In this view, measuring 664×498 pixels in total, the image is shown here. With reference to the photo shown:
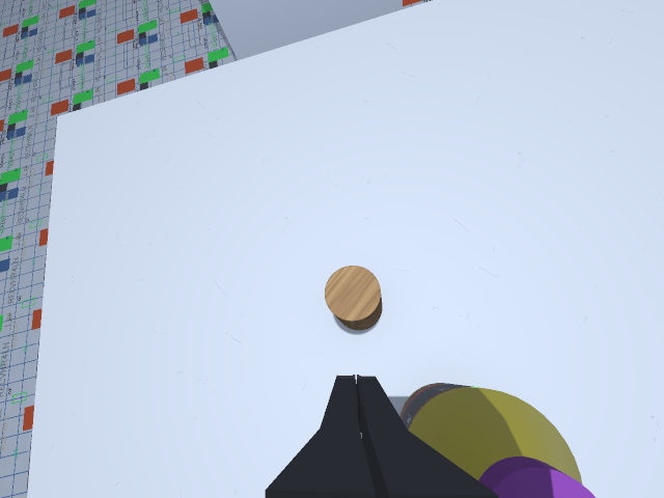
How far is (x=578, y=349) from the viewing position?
0.834ft

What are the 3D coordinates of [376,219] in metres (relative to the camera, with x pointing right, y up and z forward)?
(0.039, 0.026, 0.312)

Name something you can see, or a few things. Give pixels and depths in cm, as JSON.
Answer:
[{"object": "bottle", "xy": [493, 437], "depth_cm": 11.7}, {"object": "cylinder", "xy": [354, 297], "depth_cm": 23.8}]

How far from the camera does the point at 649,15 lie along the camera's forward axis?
0.34m

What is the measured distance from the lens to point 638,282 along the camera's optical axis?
263 mm

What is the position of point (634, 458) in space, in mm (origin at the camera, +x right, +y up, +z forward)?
(195, -135, 229)

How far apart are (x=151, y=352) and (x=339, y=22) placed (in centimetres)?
121.5

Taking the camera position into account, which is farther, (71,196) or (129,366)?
(71,196)

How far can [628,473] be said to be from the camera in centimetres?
22.6

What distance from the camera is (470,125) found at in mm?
329

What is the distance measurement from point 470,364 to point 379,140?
0.21 m

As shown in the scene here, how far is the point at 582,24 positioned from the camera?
347 millimetres

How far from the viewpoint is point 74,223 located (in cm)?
36.2

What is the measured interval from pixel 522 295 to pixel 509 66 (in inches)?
8.84

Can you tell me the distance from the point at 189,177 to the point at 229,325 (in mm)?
159

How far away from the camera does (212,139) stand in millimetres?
370

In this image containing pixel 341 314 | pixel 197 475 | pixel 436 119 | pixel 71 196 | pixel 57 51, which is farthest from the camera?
pixel 57 51

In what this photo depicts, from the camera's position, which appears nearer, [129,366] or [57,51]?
[129,366]
